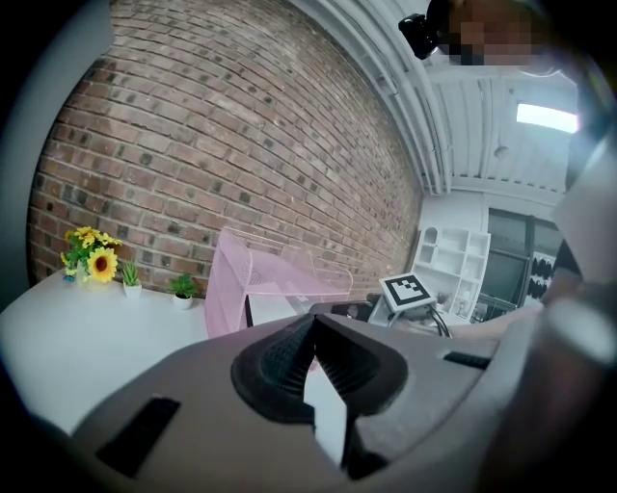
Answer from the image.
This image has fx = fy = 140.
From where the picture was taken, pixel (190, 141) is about 32 cm away.
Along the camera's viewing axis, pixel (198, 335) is 28 cm out.
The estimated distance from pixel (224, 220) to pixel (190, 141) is 29 cm.
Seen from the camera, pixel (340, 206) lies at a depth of 82 cm.
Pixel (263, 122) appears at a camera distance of 45 cm.
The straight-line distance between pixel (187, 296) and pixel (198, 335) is 13 cm.
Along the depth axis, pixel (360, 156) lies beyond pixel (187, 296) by 49 cm.
